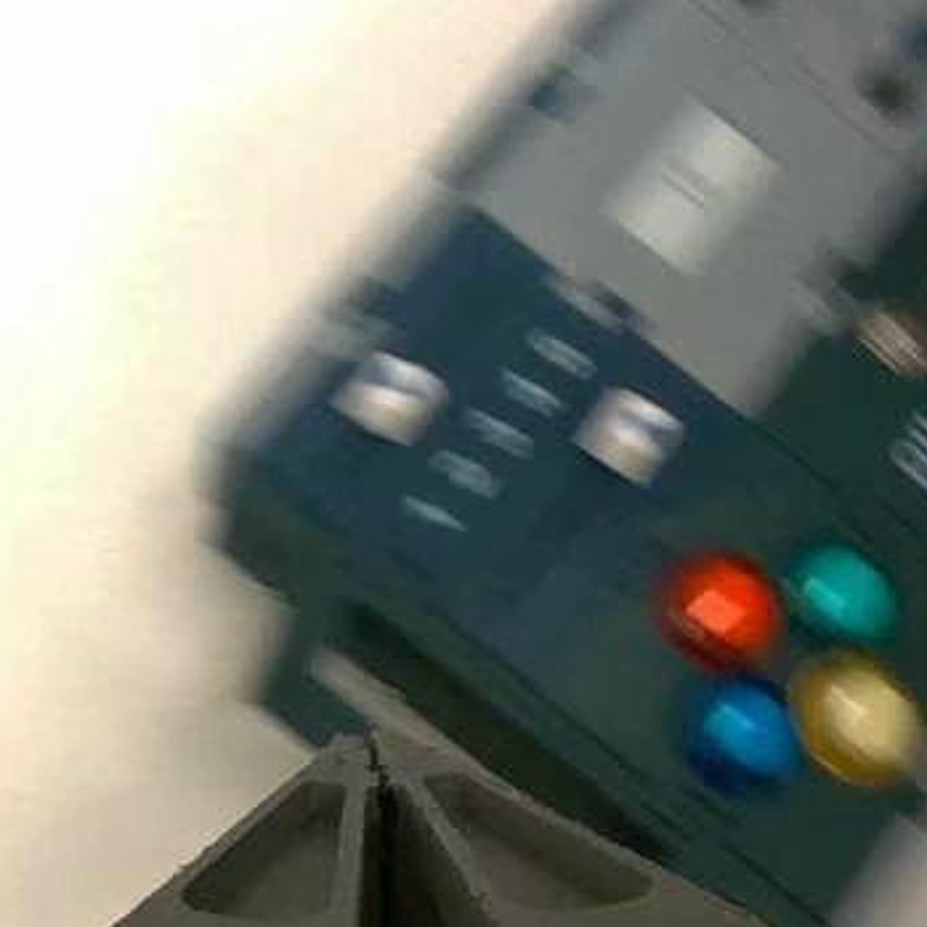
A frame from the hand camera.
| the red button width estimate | 0.033 m |
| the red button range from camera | 0.309 m |
